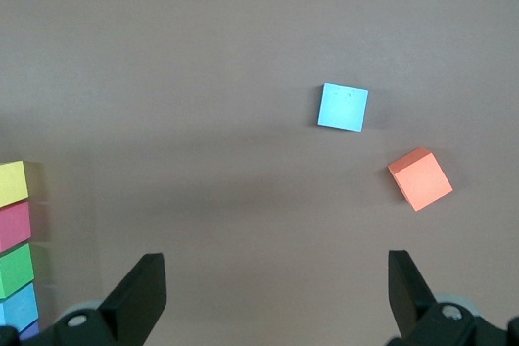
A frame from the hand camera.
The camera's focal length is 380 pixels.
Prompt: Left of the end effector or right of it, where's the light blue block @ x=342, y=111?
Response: Right.

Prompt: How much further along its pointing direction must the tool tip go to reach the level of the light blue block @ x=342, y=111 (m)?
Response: 0.367 m.

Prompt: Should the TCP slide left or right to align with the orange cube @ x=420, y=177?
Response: Right.

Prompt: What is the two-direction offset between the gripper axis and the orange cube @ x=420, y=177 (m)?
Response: Right 0.179 m, down 0.063 m.

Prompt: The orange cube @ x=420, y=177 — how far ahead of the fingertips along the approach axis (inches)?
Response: 14.1 in.

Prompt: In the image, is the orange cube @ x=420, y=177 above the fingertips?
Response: Yes.

